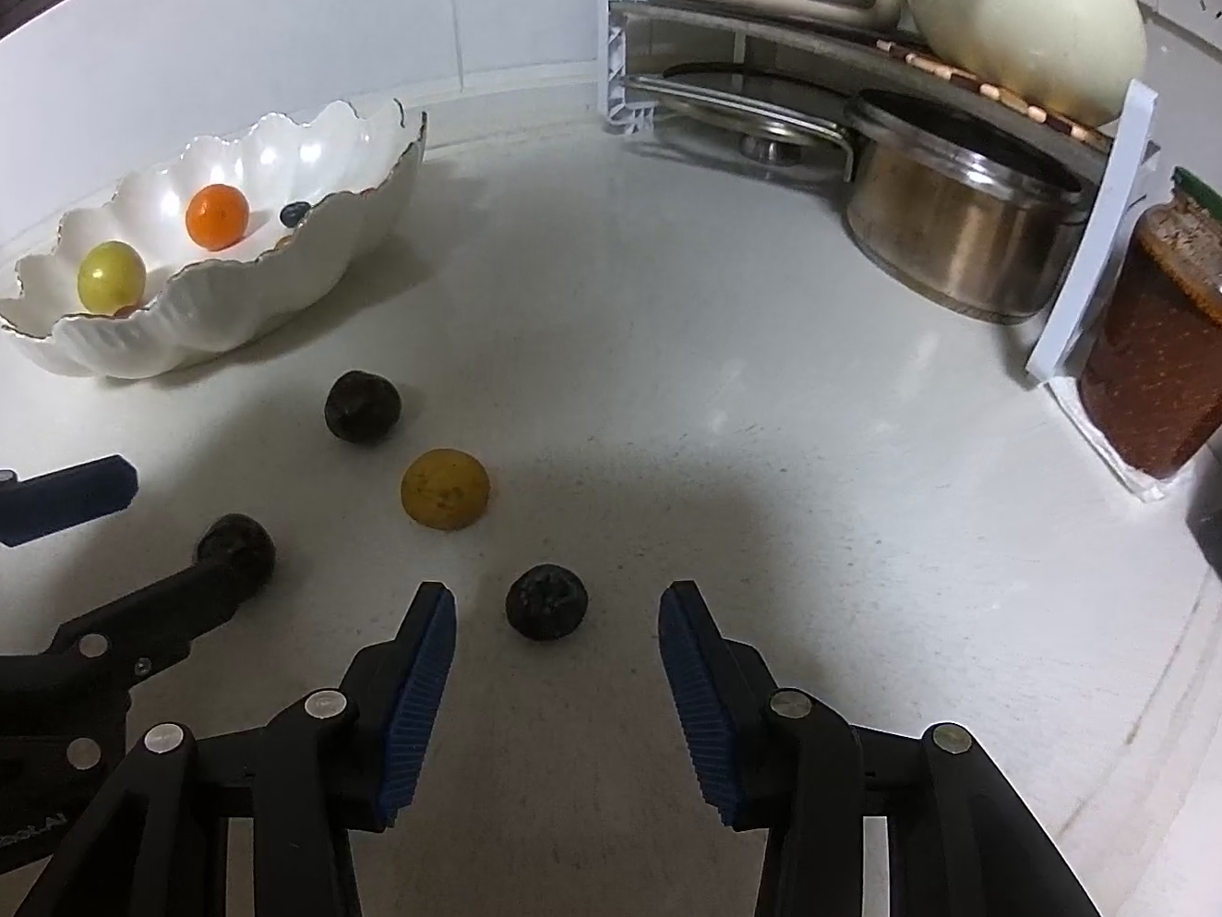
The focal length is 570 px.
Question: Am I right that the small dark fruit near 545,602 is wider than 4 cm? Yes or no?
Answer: No

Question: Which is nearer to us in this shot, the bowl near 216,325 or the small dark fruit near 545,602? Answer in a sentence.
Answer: Of the bowl near 216,325 and the small dark fruit near 545,602, the camera is closer to the small dark fruit.

